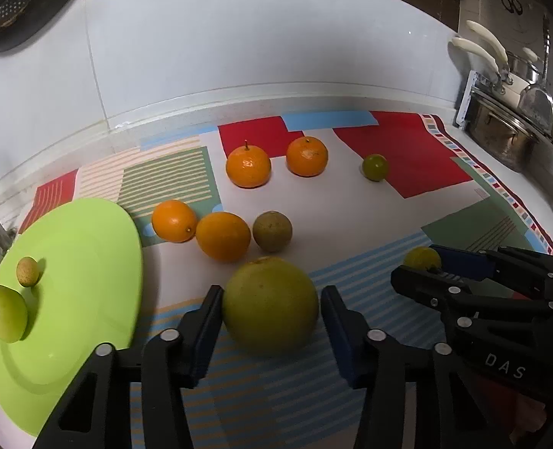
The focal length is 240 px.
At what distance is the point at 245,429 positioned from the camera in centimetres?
8.4

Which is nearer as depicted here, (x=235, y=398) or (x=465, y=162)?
(x=235, y=398)

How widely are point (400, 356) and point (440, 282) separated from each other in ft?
0.210

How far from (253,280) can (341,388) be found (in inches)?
3.10

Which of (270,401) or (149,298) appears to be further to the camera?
(149,298)

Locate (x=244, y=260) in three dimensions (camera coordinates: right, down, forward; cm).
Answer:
(-2.2, 2.5, 15.9)

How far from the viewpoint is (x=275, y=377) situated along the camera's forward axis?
0.106m

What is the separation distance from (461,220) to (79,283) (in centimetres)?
36.1

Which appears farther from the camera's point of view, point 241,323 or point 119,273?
point 119,273

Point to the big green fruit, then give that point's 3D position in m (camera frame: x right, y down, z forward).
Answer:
(270, 306), at (-0.002, 0.033, 0.091)

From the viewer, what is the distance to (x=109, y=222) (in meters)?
0.158

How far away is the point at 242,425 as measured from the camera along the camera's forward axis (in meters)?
0.085

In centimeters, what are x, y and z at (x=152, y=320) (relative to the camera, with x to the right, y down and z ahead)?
(-7.8, 6.0, 12.4)

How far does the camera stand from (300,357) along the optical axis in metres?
0.114

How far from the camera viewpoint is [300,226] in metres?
0.182

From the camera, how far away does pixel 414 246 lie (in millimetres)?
169

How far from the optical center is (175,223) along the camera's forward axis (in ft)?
0.505
